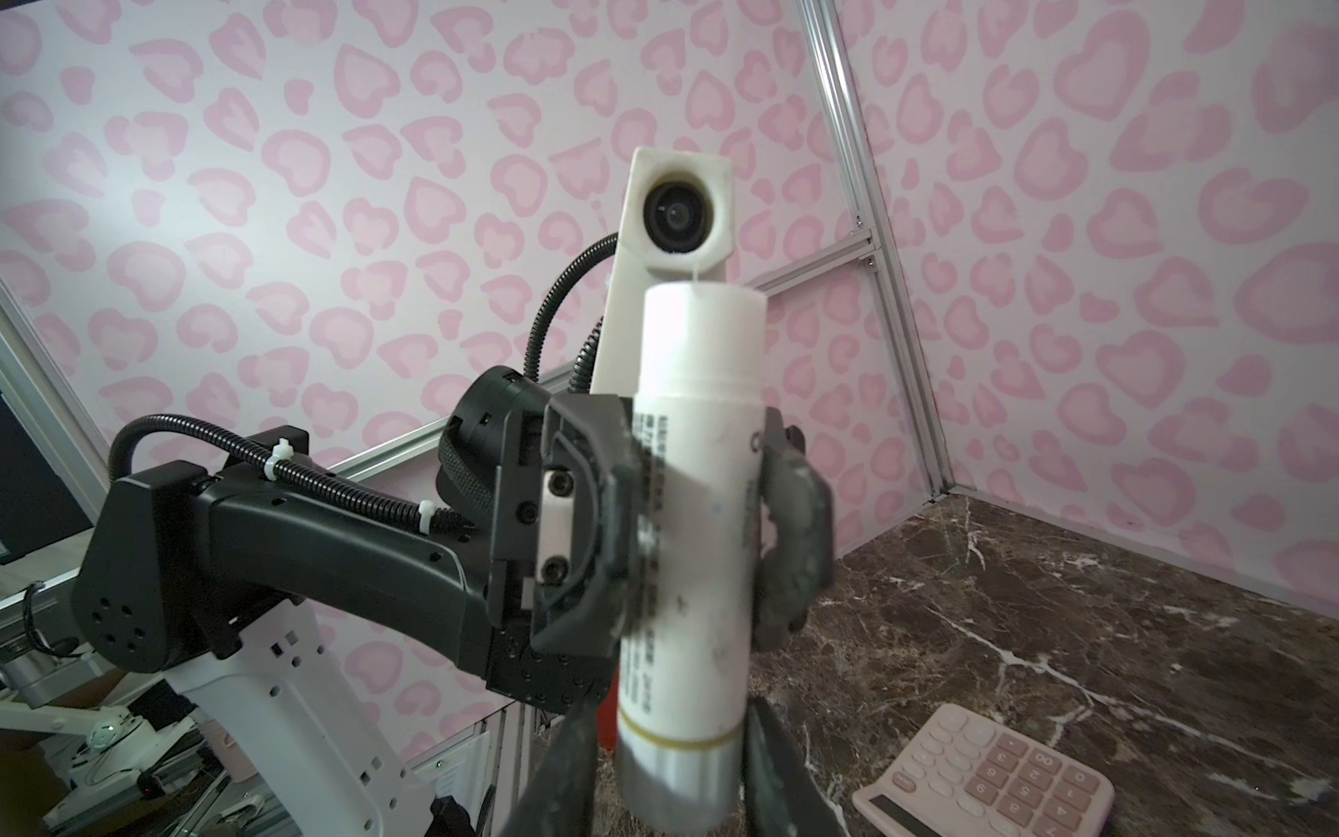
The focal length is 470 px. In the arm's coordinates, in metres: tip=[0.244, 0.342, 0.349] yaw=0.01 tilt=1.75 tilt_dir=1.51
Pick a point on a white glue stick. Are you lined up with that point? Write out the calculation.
White glue stick: at (699, 411)
Spot straight below the gripper: (660, 688)
Error right in the image ≈ 0.027 m
Error up in the image ≈ 0.003 m
Image right, in the arm's axes = (cos(yaw), sin(yaw)) = (cos(0.01), sin(0.01)) = (1.000, 0.010)
Image up, in the arm's axes = (-sin(yaw), cos(yaw)) = (-0.010, 1.000)
Move = error right · image right + error up · image up = 0.027 · (1.000, 0.010) + 0.003 · (-0.010, 1.000) = (0.027, 0.003) m
New position = tip + move = (0.244, 0.342) + (0.027, 0.003) = (0.271, 0.345) m
Distance to move = √(0.027² + 0.003²) = 0.027 m
Lined up (within 0.02 m)? 0.027 ≥ 0.02, so no
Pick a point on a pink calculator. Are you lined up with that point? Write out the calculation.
Pink calculator: at (973, 780)
Spot straight below the gripper: (660, 688)
Error right in the image ≈ 0.120 m
Error up in the image ≈ 0.194 m (measured in the arm's xy plane; from this camera angle, the point appears below the landing spot)
Image right, in the arm's axes = (cos(yaw), sin(yaw)) = (cos(0.01), sin(0.01)) = (1.000, 0.010)
Image up, in the arm's axes = (-sin(yaw), cos(yaw)) = (-0.010, 1.000)
Move = error right · image right + error up · image up = 0.120 · (1.000, 0.010) + 0.194 · (-0.010, 1.000) = (0.118, 0.195) m
New position = tip + move = (0.244, 0.342) + (0.118, 0.195) = (0.362, 0.537) m
Distance to move = √(0.118² + 0.195²) = 0.228 m
Lined up (within 0.02 m)? 0.228 ≥ 0.02, so no
